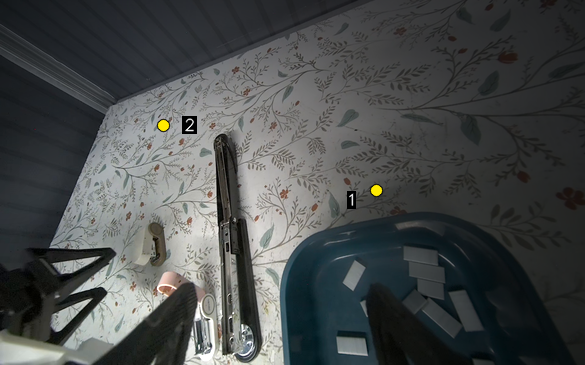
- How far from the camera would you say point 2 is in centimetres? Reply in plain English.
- From the viewpoint of this photo, point 2 is 47.6 centimetres away.
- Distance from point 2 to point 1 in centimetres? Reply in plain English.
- Measured in 3D, the distance from point 1 to point 2 is 46.9 centimetres.
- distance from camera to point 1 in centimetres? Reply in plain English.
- Relative to the camera, point 1 sits at a depth of 23.7 centimetres.
